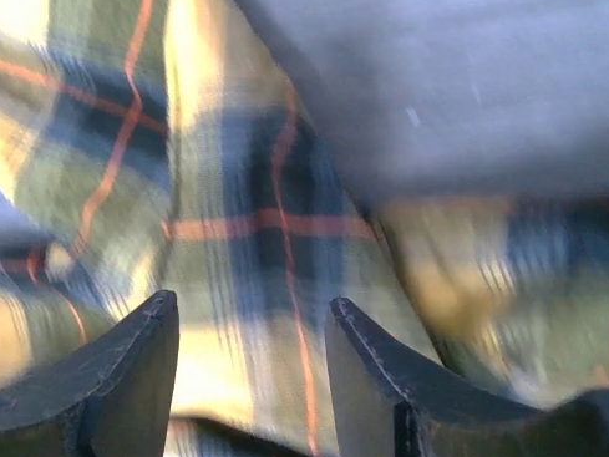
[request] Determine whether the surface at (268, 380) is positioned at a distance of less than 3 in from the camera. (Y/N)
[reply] N
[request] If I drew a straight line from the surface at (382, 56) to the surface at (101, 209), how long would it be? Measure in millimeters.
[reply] 138 mm or so.
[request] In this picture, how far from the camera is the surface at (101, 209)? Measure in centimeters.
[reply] It's about 24.0 cm away.
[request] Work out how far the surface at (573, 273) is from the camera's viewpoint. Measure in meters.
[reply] I'd estimate 0.154 m.
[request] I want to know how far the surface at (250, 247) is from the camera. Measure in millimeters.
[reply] 187 mm.
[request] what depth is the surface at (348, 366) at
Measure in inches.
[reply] About 4.2 in.
